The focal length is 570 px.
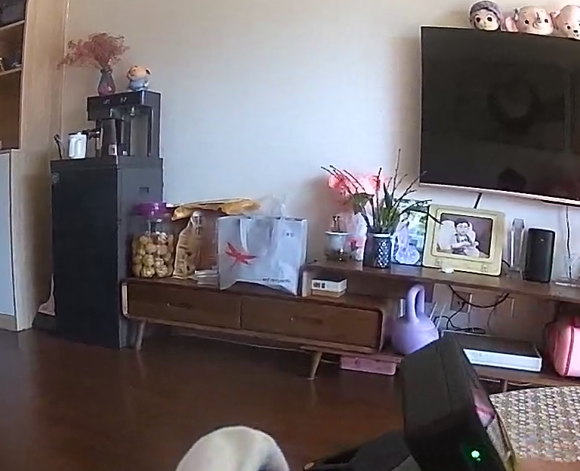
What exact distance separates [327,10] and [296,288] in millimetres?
1246

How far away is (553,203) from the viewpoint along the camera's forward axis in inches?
83.95

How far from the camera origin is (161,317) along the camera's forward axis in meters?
2.388

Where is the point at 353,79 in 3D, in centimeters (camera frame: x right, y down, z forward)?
(27.6, -67.9, 236.8)

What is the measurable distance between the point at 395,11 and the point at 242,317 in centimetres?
146.0

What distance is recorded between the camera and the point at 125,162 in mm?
2454

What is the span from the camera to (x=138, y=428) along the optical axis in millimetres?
1730

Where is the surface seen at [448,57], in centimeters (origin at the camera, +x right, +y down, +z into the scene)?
(64.6, -74.5, 217.3)

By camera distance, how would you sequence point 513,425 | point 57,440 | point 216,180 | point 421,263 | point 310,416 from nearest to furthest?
point 513,425 < point 57,440 < point 310,416 < point 421,263 < point 216,180

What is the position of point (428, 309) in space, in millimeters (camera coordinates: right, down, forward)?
(559, 285, 2212)

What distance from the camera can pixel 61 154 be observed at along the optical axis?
272.9 cm

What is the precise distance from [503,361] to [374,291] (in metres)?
0.568

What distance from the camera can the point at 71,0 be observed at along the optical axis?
286.4 centimetres

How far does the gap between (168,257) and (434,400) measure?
2279mm

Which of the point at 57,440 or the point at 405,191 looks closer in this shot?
the point at 57,440

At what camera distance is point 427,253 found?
89.60 inches

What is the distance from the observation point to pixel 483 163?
2.176 meters

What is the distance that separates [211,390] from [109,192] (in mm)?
1000

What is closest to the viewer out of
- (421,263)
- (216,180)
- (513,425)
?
(513,425)

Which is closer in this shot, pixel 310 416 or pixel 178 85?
pixel 310 416

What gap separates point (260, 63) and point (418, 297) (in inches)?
49.26

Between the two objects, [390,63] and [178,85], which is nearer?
[390,63]

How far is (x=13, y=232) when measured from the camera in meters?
2.670
